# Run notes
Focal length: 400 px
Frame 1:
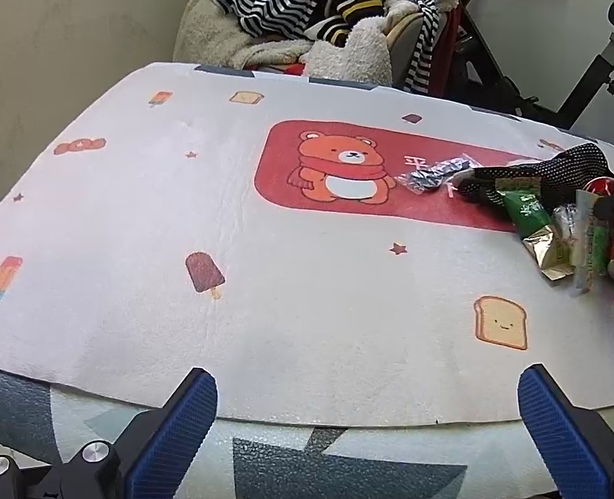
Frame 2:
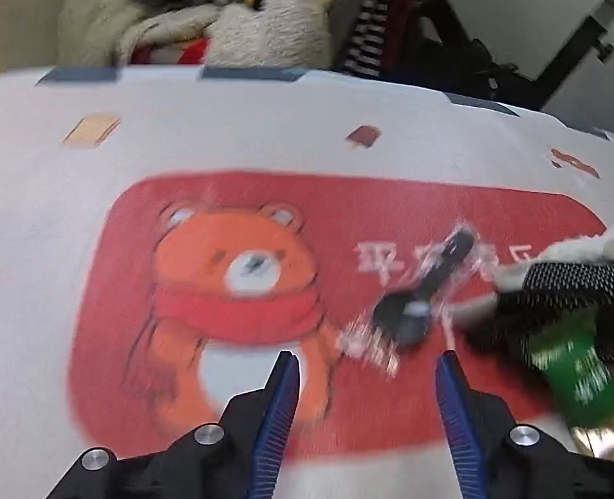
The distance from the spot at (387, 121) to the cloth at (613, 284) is 23.4 centimetres.
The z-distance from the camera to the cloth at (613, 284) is 15.6 centimetres.
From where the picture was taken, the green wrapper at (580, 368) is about 14.4 centimetres away.
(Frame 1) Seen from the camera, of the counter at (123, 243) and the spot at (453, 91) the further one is the spot at (453, 91).
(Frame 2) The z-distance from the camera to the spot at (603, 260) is 18.9 centimetres.
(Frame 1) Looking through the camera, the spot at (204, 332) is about 22.2 centimetres away.
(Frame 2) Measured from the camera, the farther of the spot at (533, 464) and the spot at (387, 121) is the spot at (387, 121).
